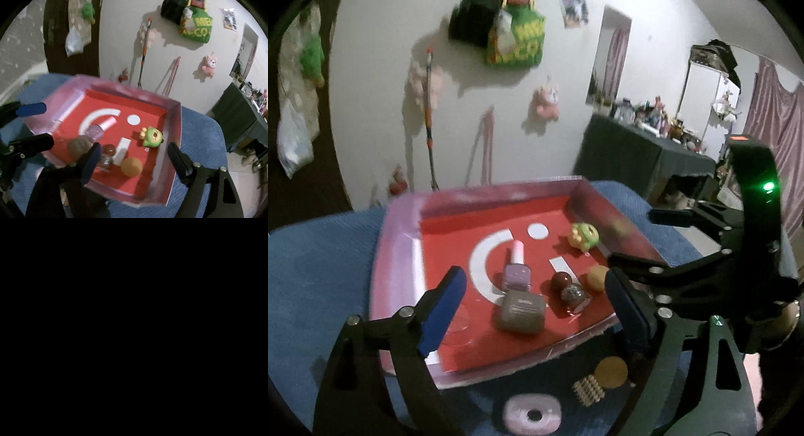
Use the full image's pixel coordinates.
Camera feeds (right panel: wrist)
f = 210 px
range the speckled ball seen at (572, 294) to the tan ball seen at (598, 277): 5 cm
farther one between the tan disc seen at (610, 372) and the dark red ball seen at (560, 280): The dark red ball
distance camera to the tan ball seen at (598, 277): 25 cm
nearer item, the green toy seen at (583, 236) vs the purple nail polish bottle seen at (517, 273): The purple nail polish bottle
